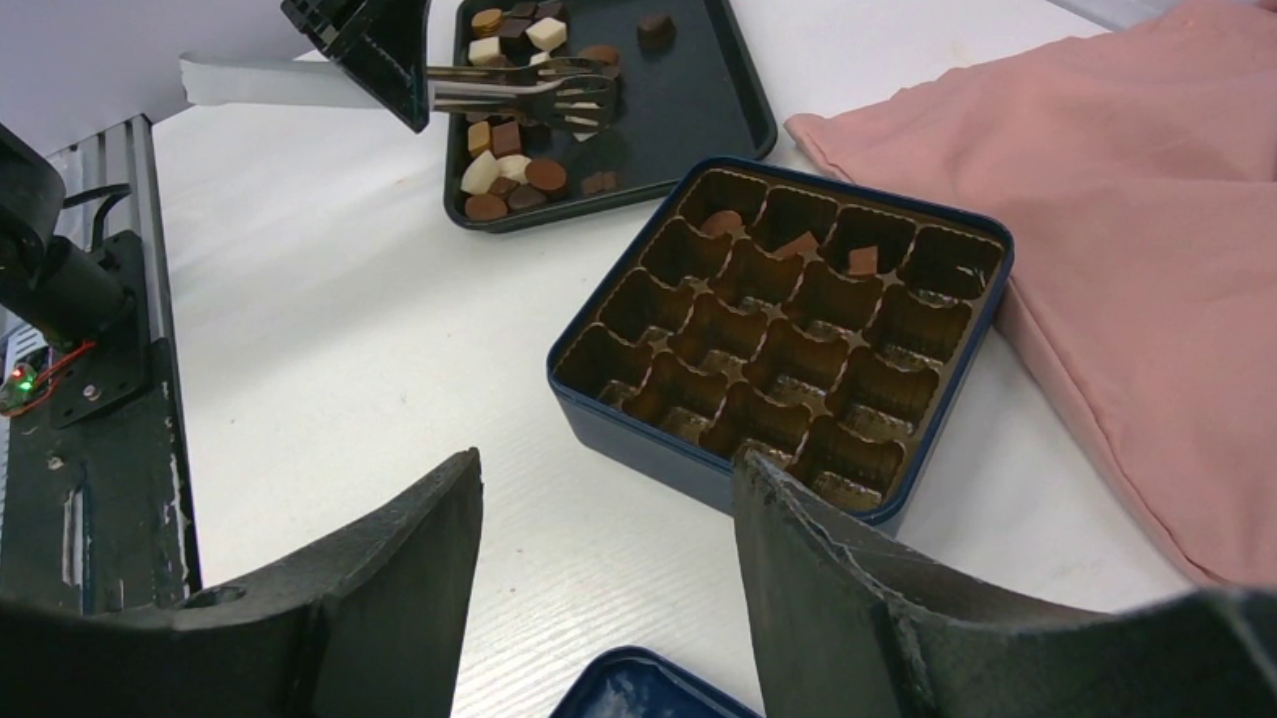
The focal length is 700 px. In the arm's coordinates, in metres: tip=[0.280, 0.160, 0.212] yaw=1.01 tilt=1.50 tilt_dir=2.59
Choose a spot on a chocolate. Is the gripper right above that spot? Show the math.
Chocolate: at (485, 208)
Where the gripper would land: (691, 672)
Error right in the picture ≈ -0.124 m
Error up in the picture ≈ 0.318 m
Picture right, in the arm's axes = (cos(yaw), sin(yaw)) = (cos(1.01), sin(1.01)) = (0.532, 0.847)
Picture up, in the arm's axes = (-sin(yaw), cos(yaw)) = (-0.847, 0.532)
Move = error right * picture right + error up * picture up = -0.124 * (0.532, 0.847) + 0.318 * (-0.847, 0.532) = (-0.335, 0.064) m
Target = tip + move = (0.280, 0.160) + (-0.335, 0.064) = (-0.055, 0.224) m
Length of the move = sqrt((-0.335)^2 + 0.064^2) = 0.341 m
Lined up (within 0.02 m)? 0.341 >= 0.02, so no
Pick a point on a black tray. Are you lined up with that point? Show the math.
Black tray: at (694, 114)
Where the gripper would land: (691, 672)
Error right in the picture ≈ 0.030 m
Error up in the picture ≈ 0.403 m
Picture right, in the arm's axes = (cos(yaw), sin(yaw)) = (cos(1.01), sin(1.01)) = (0.532, 0.847)
Picture up, in the arm's axes = (-sin(yaw), cos(yaw)) = (-0.847, 0.532)
Move = error right * picture right + error up * picture up = 0.030 * (0.532, 0.847) + 0.403 * (-0.847, 0.532) = (-0.325, 0.240) m
Target = tip + move = (0.280, 0.160) + (-0.325, 0.240) = (-0.045, 0.400) m
Length of the move = sqrt((-0.325)^2 + 0.240^2) = 0.404 m
Lined up (within 0.02 m)? 0.404 >= 0.02, so no
